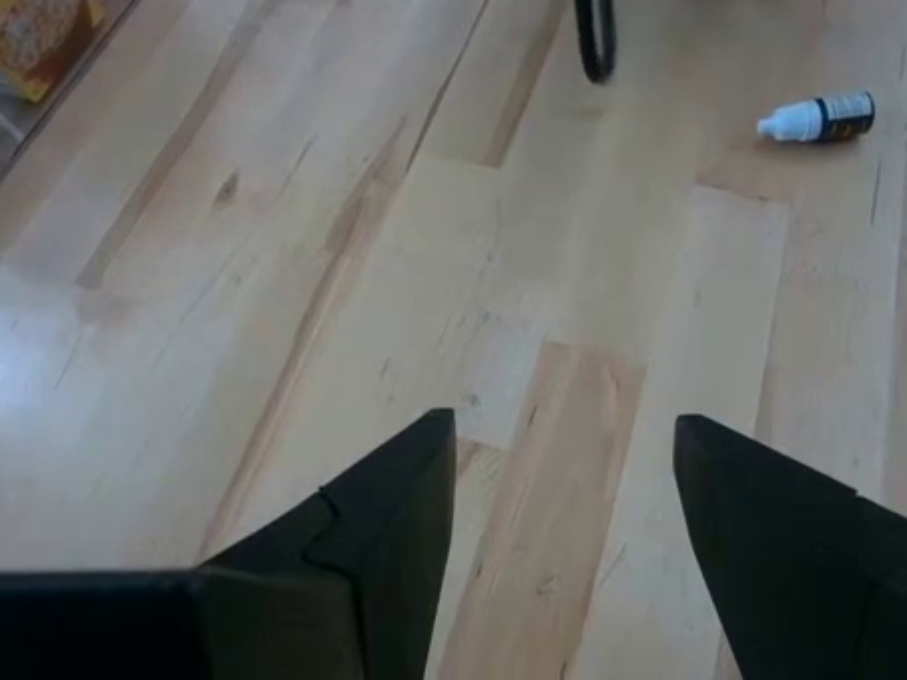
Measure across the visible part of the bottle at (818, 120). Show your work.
Physical size ≈ 5.0 cm
Opposite edges: (757, 128), (874, 113)
Size in pixels = √((874 - 757)² + (128 - 113)²) = 118 px
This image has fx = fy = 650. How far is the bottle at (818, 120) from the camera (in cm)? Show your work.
Distance from the camera = focal length × physical size / size in pixels = 650 × 5.0 / 118 = 27.5 cm
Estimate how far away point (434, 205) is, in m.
0.30
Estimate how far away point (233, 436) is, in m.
0.26
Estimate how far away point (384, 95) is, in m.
0.34
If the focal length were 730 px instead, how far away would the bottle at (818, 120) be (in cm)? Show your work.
Distance from the camera = focal length × physical size / size in pixels = 730 × 5.0 / 118 = 30.9 cm
